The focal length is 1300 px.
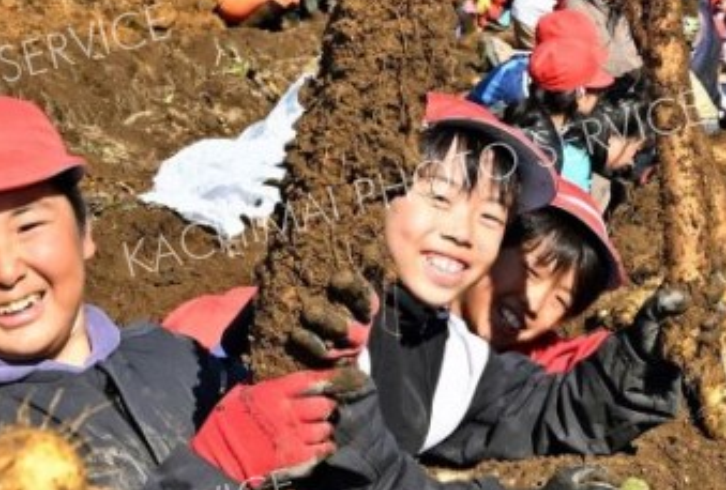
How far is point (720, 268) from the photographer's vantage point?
3851 mm

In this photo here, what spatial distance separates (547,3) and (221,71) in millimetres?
2673

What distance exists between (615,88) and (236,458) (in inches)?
165

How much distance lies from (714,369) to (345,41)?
91.7 inches

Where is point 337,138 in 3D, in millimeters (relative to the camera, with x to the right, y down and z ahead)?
(-36, -153, 1845)

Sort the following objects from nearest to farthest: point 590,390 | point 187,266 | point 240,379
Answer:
point 240,379
point 590,390
point 187,266

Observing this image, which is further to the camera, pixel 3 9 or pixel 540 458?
pixel 3 9

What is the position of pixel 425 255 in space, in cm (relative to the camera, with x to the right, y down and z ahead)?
(12, 2, 254)

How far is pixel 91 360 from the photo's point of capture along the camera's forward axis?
2.04 metres

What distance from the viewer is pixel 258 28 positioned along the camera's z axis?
38.5ft

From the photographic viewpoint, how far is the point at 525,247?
3155 mm

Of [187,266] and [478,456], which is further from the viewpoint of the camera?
[187,266]

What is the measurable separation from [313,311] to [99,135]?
630cm

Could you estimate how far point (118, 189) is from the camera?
690cm

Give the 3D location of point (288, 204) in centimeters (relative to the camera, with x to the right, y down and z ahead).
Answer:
(-11, -6, 191)

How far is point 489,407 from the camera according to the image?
295 cm

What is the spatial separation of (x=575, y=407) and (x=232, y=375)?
106 cm

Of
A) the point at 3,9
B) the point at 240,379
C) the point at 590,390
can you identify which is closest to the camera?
the point at 240,379

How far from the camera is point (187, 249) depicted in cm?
621

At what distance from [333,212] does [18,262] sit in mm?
468

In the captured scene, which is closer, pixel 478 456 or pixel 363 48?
pixel 363 48

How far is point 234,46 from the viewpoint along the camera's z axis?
33.2 feet

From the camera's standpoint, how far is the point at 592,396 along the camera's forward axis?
9.79 feet
